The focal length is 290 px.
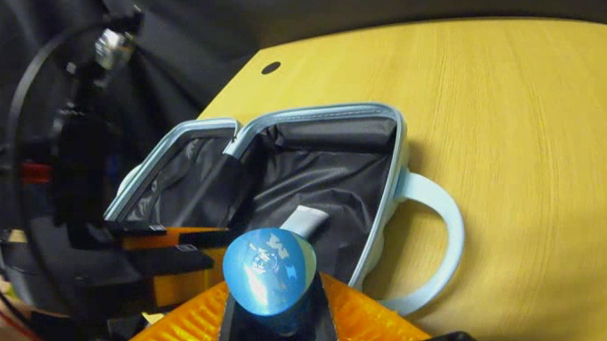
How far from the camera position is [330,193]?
35.3 cm

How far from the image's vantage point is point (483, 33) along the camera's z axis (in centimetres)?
41.9

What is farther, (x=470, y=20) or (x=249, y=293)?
(x=470, y=20)

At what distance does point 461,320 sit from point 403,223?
141mm

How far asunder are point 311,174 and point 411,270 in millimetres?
191

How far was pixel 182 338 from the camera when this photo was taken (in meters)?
0.09

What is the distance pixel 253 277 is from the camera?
0.341 feet

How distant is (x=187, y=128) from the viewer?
516mm

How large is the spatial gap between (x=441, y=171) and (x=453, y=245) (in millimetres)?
127

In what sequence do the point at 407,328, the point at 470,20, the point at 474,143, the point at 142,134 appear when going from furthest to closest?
the point at 142,134 → the point at 470,20 → the point at 474,143 → the point at 407,328

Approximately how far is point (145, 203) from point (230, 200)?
20.8cm

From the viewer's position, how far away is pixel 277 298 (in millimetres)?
100

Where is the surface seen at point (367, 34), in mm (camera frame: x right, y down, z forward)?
(156, -352, 584)

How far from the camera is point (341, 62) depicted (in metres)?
0.56

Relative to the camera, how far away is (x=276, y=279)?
0.338 feet

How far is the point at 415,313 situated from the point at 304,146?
28.3 cm

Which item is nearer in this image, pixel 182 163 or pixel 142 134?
pixel 182 163

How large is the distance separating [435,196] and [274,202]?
21.1cm

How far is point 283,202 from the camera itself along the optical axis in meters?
0.38

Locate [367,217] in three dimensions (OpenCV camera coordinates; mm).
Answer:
(70, 58, 303)

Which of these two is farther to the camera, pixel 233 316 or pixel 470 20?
pixel 470 20

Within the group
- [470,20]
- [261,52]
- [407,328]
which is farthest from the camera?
[261,52]

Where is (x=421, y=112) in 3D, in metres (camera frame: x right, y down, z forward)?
(0.174, -0.092, 0.384)
